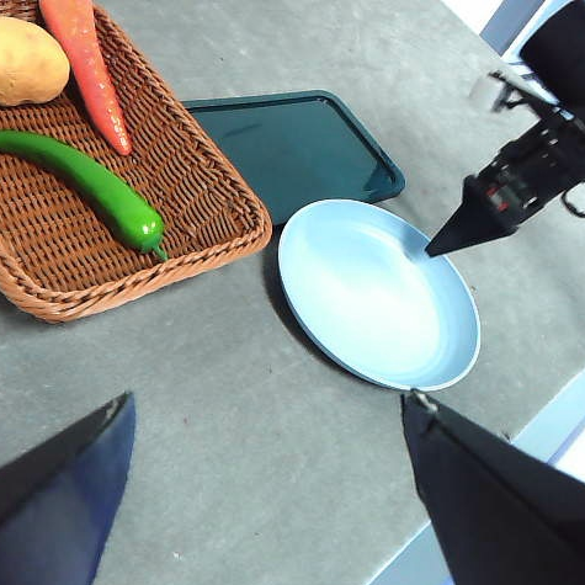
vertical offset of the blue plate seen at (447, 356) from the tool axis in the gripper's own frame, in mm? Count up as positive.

-149

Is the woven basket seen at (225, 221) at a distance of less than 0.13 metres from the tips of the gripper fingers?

no

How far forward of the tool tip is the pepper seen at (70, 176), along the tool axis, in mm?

288

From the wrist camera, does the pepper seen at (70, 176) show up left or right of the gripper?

left

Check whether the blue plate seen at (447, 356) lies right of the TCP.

yes

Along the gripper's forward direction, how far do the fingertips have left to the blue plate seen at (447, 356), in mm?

325

